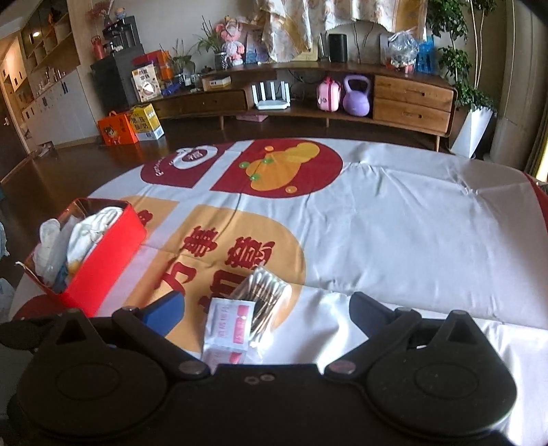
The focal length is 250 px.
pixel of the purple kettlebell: 356,96
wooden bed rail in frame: N
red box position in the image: 103,261
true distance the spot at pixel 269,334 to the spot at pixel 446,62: 184 centimetres
